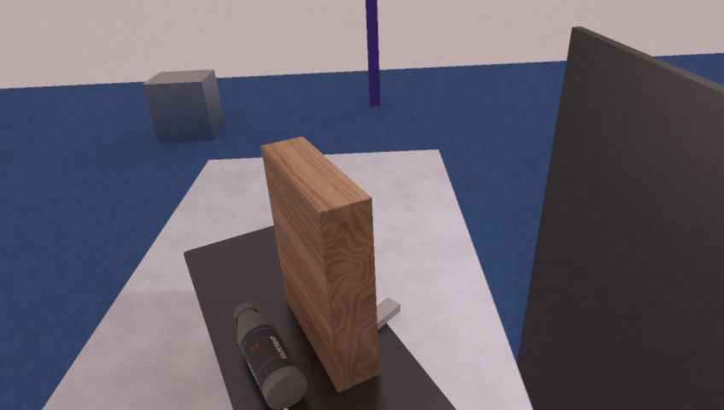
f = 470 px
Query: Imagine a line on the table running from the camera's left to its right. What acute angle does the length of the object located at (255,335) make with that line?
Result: 60 deg.
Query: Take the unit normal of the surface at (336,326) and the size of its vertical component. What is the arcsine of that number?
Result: 0 deg.
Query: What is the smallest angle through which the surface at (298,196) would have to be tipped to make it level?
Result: 89 deg.
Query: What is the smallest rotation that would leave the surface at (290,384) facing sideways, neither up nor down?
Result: 0 deg.
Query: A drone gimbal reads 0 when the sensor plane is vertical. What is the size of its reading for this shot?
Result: 30 deg.
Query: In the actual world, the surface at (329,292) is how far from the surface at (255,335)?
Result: 15.1 centimeters.
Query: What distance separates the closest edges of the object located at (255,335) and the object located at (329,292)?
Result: 3.2 centimeters.
